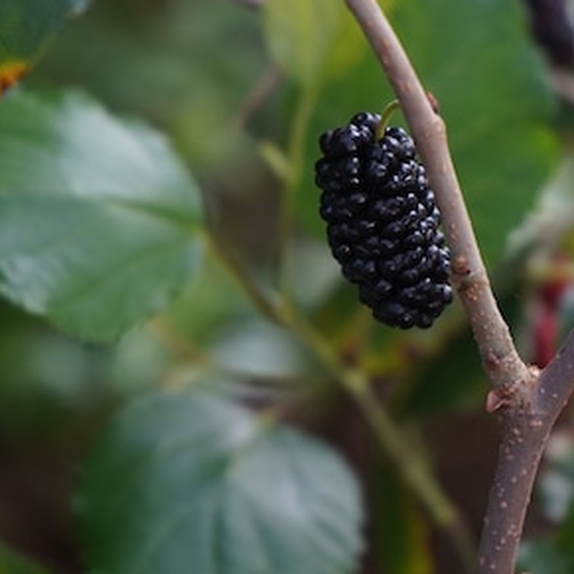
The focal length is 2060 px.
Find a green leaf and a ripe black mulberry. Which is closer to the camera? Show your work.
Green leaf: pixel (468, 97), depth ≈ 29.5 cm
Ripe black mulberry: pixel (383, 221), depth ≈ 22.9 cm
Compare the depths: 22.9 < 29.5
Closer: ripe black mulberry
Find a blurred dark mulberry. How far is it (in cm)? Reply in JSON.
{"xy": [547, 4], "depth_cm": 34.8}
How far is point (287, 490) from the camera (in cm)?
29.7
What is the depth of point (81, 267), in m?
0.283
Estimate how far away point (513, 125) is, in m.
0.293
